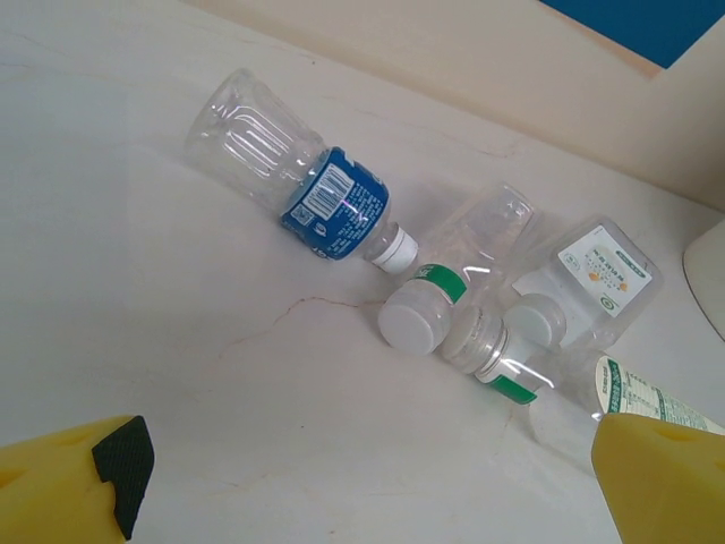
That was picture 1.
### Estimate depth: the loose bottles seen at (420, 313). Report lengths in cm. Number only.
24.9

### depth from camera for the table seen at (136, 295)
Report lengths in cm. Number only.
23.4

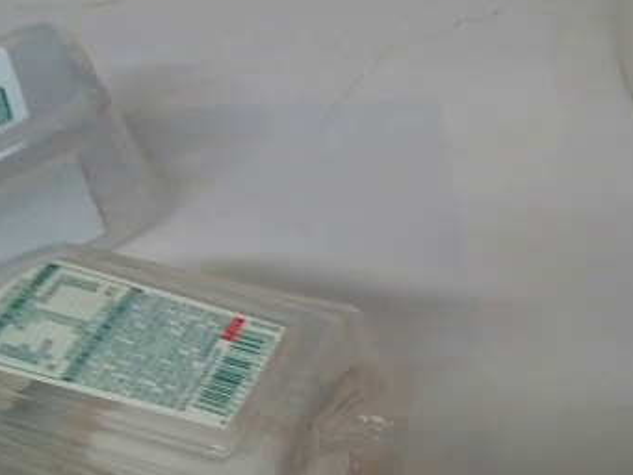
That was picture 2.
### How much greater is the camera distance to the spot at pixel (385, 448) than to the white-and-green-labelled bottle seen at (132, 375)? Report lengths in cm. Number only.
3.4

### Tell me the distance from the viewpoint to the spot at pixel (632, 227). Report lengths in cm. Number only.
22.1

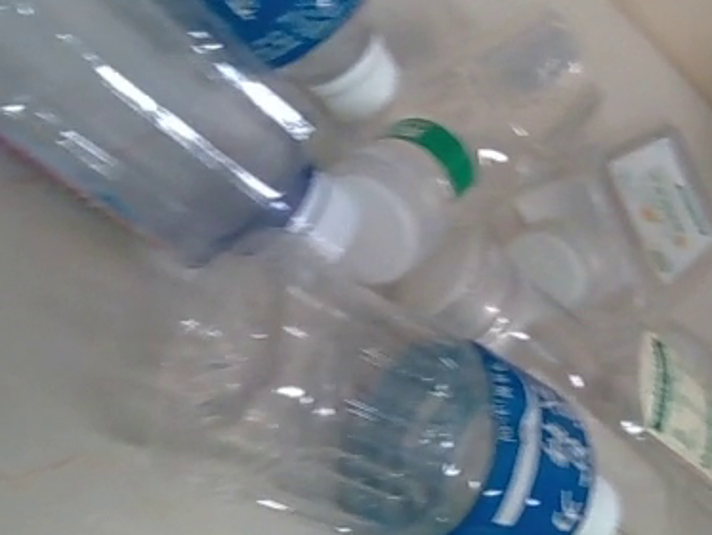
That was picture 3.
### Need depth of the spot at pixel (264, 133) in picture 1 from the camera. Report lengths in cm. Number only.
24.6

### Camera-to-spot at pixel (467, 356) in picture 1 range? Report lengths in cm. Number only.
25.8

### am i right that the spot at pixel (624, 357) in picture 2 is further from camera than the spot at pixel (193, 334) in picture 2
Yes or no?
Yes.

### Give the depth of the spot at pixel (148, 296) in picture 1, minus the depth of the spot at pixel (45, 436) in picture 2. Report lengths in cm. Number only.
7.8

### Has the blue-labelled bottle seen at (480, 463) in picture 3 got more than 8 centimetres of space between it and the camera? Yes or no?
Yes.

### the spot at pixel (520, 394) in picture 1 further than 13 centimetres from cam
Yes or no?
Yes.

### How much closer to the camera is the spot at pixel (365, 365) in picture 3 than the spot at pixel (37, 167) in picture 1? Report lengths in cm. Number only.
8.3

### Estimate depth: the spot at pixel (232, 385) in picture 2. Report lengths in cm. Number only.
14.8

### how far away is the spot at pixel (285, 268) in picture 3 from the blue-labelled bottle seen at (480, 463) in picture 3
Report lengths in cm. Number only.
7.0

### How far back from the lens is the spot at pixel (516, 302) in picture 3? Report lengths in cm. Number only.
24.9

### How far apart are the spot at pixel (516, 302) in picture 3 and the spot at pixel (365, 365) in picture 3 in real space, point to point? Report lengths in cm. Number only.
9.6

